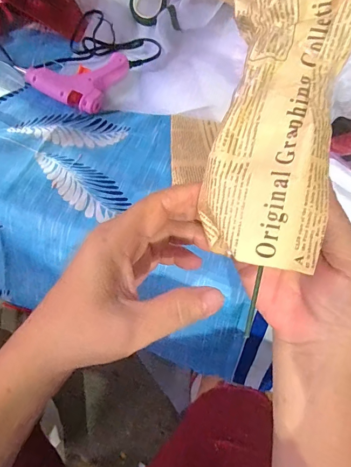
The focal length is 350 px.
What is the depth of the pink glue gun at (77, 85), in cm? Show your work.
Edge pixels: (25, 81), (129, 63)
Real size ≈ 13.5 cm
Size in pixels = √((129 − 25)² + (81 − 63)²) = 106 px
Distance = focal length × real size / size in pixels = 350 × 13.5 / 106 = 44.6 cm
